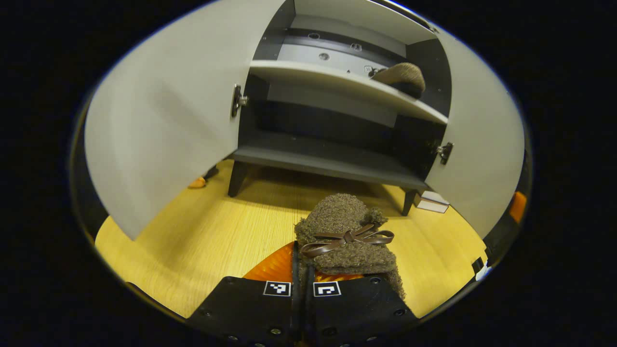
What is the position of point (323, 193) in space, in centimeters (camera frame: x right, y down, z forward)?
(4.2, 5.2, 39.7)

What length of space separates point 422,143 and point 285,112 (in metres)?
0.43

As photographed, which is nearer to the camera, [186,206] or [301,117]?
[186,206]

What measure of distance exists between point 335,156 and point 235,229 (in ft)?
0.89

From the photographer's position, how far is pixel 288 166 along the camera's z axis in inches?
10.73

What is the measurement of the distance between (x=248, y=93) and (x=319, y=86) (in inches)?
7.81

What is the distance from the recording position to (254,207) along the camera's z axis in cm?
29.6

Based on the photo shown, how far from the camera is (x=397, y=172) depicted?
0.33 metres

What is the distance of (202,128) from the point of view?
0.14 metres

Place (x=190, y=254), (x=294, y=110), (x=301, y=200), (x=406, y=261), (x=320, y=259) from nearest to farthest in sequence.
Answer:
(x=320, y=259)
(x=190, y=254)
(x=406, y=261)
(x=301, y=200)
(x=294, y=110)

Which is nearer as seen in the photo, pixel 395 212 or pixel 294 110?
pixel 395 212

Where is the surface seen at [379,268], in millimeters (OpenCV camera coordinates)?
(47, 69, 75)

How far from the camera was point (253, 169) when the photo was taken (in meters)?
0.44

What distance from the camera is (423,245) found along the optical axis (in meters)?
0.25

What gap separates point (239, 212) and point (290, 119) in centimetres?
36.2

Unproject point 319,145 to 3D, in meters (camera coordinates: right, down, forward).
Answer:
(0.035, -0.095, 0.413)

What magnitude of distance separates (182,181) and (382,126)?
57.8cm

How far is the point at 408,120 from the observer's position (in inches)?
15.81

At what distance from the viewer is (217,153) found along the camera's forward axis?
0.20m

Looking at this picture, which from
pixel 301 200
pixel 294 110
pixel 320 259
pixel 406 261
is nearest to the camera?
pixel 320 259

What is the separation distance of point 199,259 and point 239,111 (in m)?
0.28

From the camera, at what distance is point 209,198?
11.24 inches
